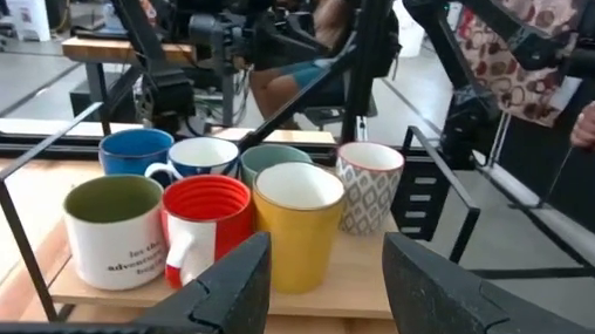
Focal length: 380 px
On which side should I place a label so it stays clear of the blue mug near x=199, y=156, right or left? right
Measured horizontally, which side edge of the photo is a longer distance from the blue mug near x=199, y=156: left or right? right
